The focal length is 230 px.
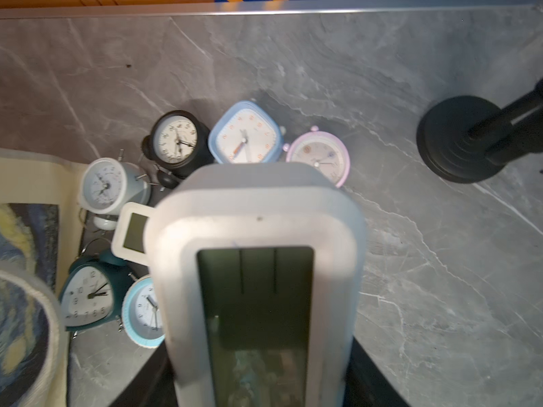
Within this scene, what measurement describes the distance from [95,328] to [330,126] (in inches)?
17.82

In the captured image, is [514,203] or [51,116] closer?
[514,203]

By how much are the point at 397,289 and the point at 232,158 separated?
276mm

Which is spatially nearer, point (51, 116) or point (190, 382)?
point (190, 382)

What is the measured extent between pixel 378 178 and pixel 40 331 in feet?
1.54

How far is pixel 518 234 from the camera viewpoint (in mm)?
310

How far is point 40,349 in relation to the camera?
0.27m

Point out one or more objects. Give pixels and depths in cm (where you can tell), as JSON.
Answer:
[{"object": "teal clock", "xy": [91, 293], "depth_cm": 29.2}, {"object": "alarm clock", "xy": [258, 229]}, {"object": "pink round clock", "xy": [319, 159], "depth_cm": 31.9}]

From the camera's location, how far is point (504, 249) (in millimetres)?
309

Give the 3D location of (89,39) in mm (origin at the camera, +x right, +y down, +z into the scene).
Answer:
(-346, -290, 410)

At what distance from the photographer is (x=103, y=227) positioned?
317mm

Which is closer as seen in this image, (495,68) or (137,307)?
(137,307)

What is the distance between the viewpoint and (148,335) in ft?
0.91

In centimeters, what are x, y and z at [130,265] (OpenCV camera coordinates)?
(-20.8, 8.5, 32.9)

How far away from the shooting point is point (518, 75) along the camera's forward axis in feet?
1.11

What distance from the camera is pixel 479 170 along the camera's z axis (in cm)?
31.1

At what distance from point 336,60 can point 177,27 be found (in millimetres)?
287

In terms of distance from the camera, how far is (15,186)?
0.804 feet
